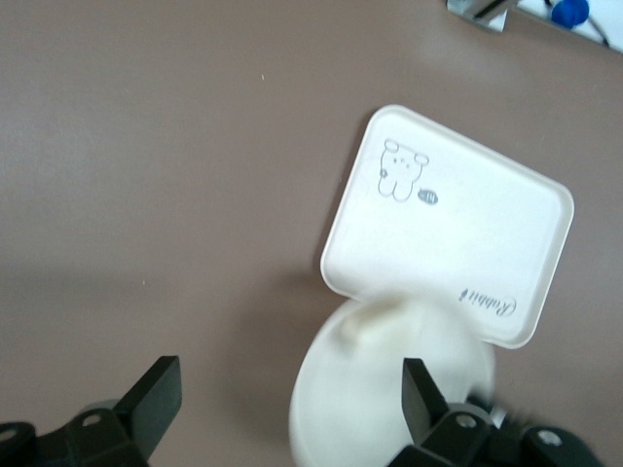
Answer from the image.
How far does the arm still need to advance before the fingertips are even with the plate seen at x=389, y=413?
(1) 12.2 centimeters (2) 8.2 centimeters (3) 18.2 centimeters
1
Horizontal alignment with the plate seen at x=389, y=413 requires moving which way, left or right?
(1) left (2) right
2
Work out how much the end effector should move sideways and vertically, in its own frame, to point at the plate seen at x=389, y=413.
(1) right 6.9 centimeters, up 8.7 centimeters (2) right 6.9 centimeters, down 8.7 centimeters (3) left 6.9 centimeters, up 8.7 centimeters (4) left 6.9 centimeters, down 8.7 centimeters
2
